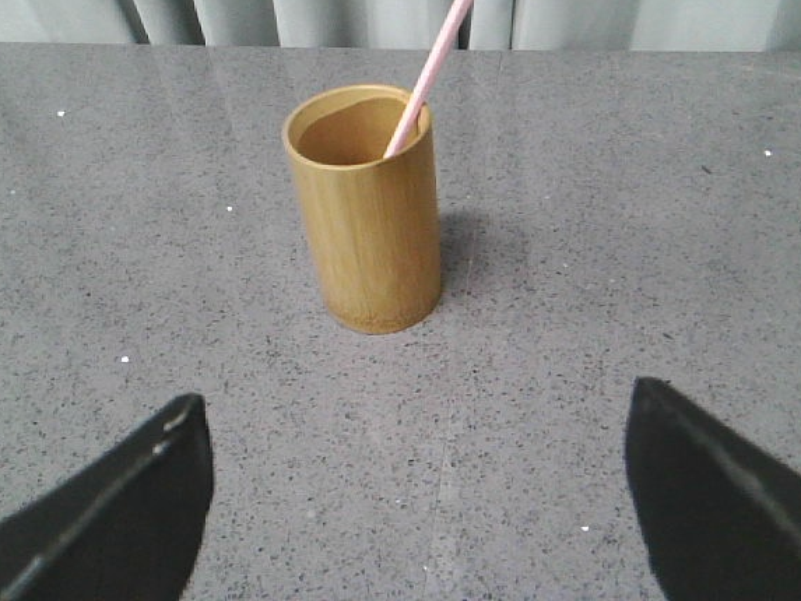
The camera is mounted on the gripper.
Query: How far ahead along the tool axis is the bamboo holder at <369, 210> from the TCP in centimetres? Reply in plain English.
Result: Around 23.8 cm forward.
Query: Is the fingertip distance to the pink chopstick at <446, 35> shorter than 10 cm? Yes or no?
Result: no
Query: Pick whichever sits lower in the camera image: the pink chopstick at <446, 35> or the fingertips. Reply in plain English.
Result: The fingertips are lower in the camera image.
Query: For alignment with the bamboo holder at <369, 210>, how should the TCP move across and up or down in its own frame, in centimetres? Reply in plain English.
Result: The in-plane displacement from the gripper axis to the bamboo holder at <369, 210> amounts to 2.7 cm left and 3.4 cm down.
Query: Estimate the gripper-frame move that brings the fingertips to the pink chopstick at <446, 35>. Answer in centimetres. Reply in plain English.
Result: It's 1.2 cm right, 5.0 cm up and 26.6 cm forward in the gripper's frame.
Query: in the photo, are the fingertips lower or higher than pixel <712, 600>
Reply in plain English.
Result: The fingertips are higher in the photo.
